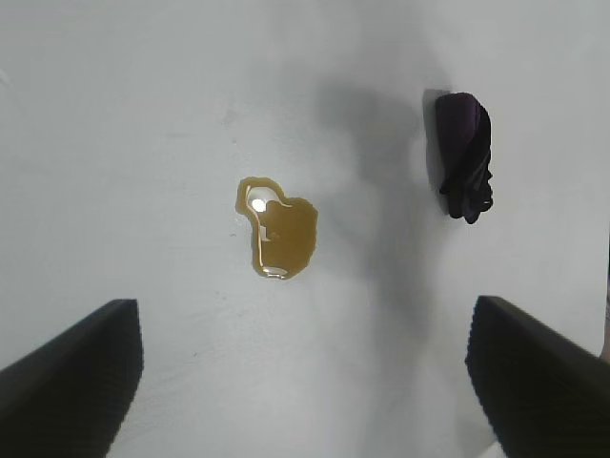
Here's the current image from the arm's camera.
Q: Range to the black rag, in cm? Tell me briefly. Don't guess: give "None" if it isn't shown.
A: I'd estimate 40.1 centimeters.
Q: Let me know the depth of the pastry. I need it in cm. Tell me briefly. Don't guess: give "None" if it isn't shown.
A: None
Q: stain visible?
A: Yes.
